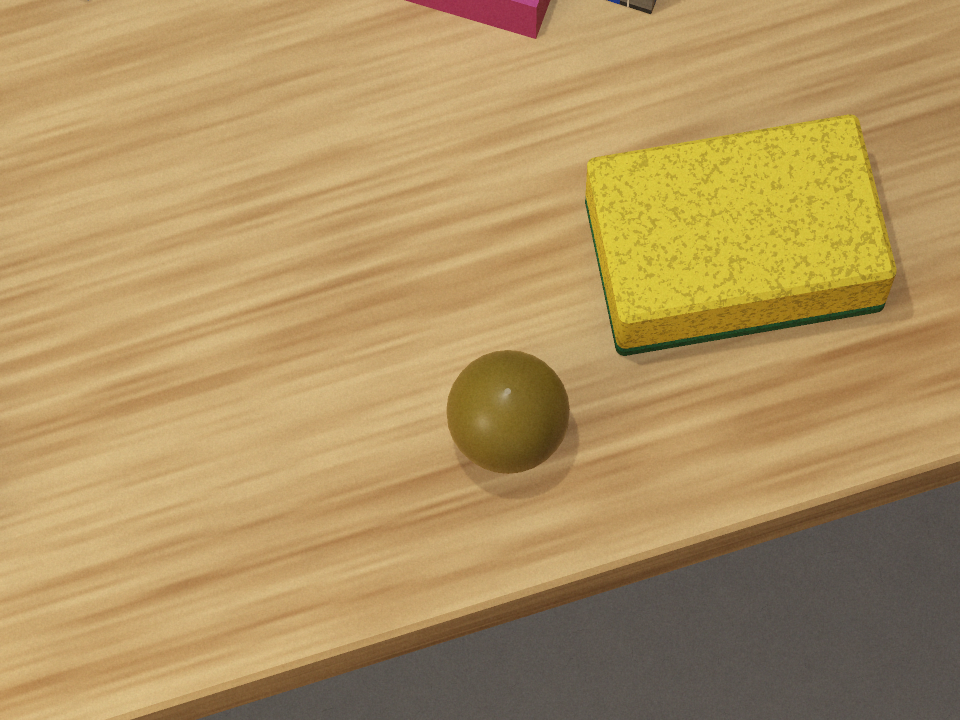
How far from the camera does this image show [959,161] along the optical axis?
89.3cm

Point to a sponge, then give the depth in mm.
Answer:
(738,234), 849 mm

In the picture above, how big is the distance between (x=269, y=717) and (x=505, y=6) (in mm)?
793

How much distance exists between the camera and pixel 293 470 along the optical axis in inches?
33.80

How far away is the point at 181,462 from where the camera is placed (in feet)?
2.82

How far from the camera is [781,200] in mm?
853

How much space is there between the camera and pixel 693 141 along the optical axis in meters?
0.86

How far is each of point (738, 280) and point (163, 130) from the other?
8.20 inches

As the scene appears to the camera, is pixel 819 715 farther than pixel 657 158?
Yes

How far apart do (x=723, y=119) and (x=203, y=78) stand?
181mm

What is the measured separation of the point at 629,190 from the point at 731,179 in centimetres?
3.4

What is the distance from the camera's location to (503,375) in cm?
82.7

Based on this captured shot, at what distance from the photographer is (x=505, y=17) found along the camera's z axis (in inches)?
35.59

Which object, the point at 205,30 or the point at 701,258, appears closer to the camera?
the point at 701,258

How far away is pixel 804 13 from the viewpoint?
0.91 meters

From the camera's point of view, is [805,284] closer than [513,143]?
Yes

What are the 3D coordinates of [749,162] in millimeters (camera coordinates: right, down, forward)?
(88, -65, 858)

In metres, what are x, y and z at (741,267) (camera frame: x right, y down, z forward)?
(0.085, -0.030, 0.845)
